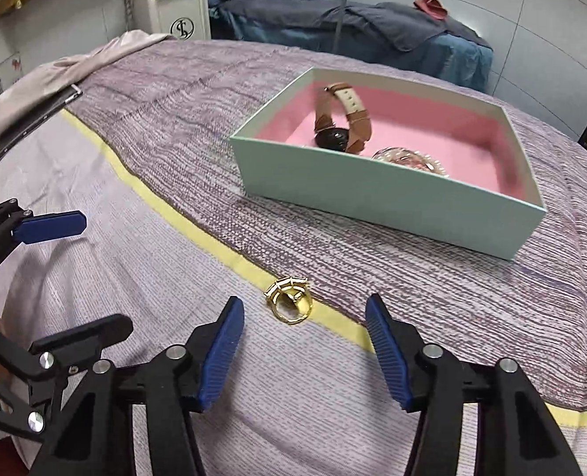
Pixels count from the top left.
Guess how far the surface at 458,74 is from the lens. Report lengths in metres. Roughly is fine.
It's roughly 0.64 metres from the lens.
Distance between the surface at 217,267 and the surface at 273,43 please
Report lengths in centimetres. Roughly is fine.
Estimated: 127 centimetres.
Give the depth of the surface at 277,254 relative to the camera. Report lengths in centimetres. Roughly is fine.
16 centimetres, roughly.
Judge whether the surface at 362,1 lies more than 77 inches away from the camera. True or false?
false
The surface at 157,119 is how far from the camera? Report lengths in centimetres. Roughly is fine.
26 centimetres, roughly.
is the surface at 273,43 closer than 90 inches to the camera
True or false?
true
